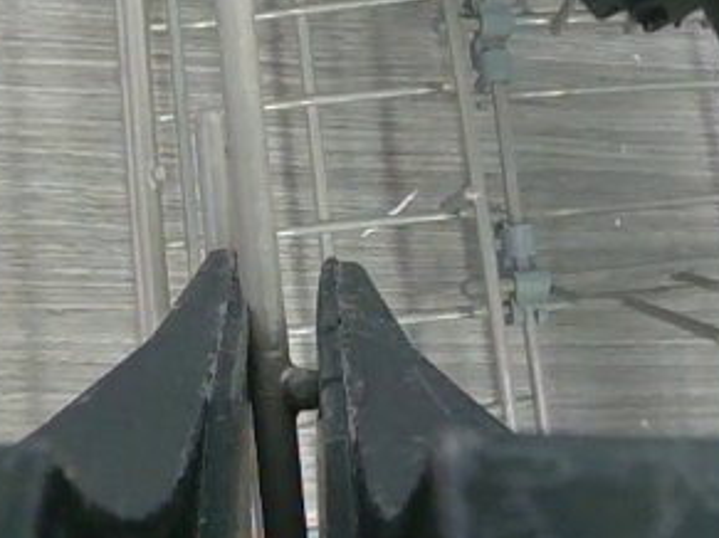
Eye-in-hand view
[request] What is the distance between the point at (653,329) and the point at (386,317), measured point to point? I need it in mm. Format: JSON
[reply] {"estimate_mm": 283}
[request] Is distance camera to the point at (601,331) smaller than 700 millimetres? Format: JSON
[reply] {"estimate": true}
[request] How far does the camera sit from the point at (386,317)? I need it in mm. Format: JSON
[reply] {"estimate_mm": 120}
